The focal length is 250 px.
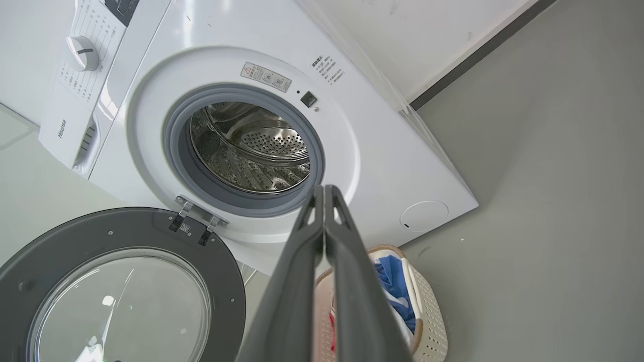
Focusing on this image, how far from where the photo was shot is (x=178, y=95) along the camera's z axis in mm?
447

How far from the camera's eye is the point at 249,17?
35.6cm

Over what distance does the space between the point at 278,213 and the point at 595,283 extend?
2.037ft

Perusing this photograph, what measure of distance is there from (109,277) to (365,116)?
1.889 feet

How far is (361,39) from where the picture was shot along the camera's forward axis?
0.890 metres

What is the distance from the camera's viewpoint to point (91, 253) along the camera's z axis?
468 mm

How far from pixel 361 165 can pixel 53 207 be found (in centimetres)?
130.9

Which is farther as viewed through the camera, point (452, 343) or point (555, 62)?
point (555, 62)

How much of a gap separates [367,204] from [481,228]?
275 millimetres

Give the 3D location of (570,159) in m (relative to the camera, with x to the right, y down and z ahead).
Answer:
(0.539, -0.039, 0.515)

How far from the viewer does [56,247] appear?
1.447 ft

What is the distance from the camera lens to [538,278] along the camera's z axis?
17.52 inches

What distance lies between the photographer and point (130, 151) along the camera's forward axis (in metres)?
0.517

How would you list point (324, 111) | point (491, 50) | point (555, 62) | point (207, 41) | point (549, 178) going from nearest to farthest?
point (207, 41)
point (324, 111)
point (549, 178)
point (555, 62)
point (491, 50)

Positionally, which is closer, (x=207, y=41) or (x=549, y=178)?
(x=207, y=41)

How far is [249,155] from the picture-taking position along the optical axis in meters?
0.944

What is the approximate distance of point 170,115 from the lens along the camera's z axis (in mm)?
476

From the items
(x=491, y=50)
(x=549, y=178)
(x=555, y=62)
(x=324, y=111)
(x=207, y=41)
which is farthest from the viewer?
(x=491, y=50)

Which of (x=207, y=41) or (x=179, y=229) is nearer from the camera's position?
(x=207, y=41)

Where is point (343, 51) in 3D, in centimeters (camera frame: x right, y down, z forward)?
(3.7, -19.7, 38.6)

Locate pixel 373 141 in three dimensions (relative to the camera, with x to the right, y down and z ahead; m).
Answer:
(0.102, -0.069, 0.475)

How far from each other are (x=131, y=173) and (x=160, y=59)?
0.290 metres

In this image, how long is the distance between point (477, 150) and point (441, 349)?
1.734ft
